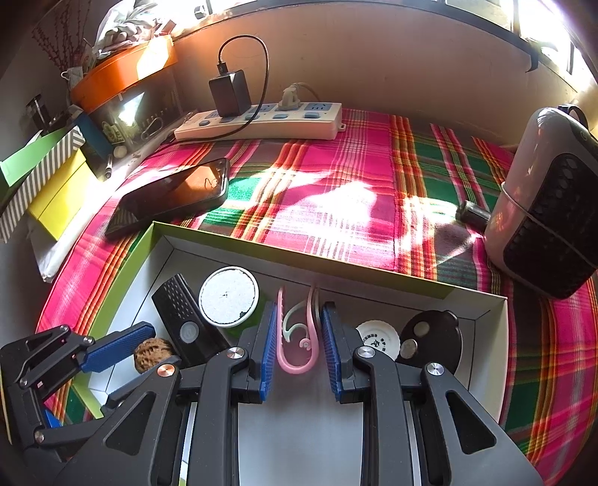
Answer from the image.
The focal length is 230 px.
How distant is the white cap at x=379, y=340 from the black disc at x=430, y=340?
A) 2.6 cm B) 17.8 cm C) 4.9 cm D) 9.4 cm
A) 2.6 cm
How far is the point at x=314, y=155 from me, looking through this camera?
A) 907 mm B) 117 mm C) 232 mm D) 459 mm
C) 232 mm
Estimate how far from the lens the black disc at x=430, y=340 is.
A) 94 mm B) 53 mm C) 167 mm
A) 94 mm
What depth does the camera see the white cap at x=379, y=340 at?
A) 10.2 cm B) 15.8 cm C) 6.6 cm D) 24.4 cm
A) 10.2 cm
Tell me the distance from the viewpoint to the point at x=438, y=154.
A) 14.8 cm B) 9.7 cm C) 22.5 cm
C) 22.5 cm
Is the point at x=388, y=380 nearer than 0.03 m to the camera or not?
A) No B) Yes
A) No
